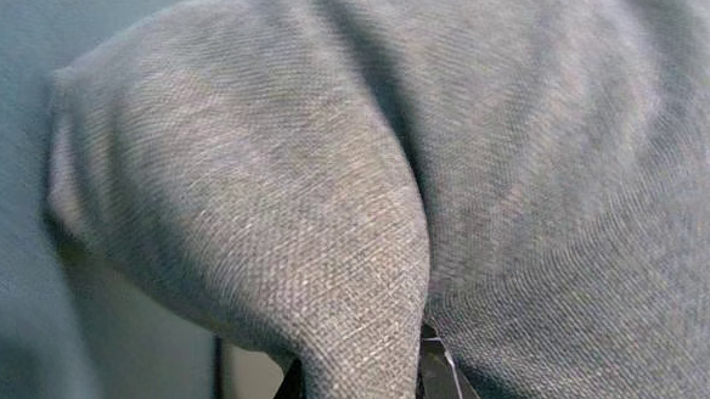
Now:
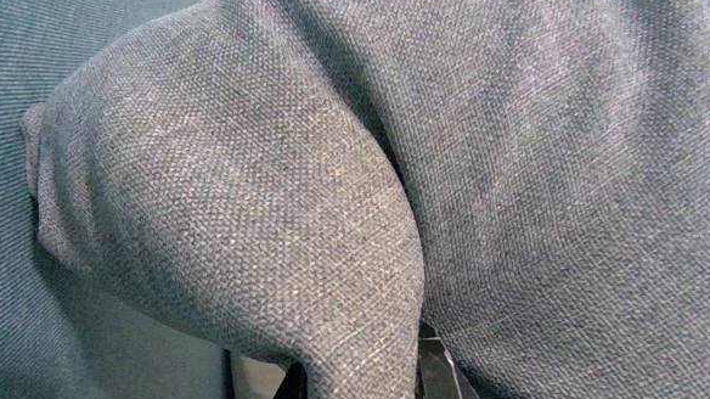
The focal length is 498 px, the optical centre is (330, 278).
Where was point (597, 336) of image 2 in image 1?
moved
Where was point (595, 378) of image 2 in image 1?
moved
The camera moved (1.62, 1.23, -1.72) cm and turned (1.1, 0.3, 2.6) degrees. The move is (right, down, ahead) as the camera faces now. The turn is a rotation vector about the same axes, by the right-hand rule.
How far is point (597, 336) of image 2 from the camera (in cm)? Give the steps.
Match in image 1: it moved, so can't triangulate
Depth by eye ≈ 8.3 cm
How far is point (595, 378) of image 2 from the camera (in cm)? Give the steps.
Match in image 1: it moved, so can't triangulate
Depth by eye ≈ 8.1 cm
